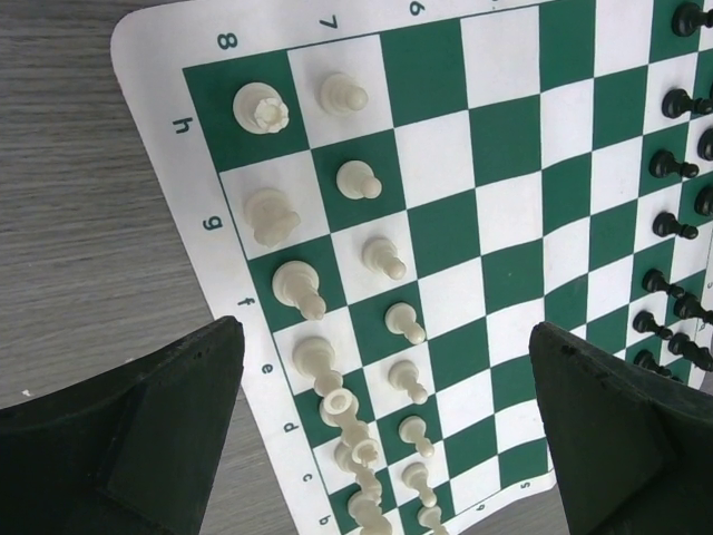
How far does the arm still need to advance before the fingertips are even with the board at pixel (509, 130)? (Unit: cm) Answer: approximately 11.4 cm
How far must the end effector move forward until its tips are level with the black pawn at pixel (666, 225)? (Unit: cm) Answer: approximately 12.8 cm
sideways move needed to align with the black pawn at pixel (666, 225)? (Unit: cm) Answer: 17.1 cm to the right
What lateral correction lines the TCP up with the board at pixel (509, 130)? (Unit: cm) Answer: 5.7 cm to the right
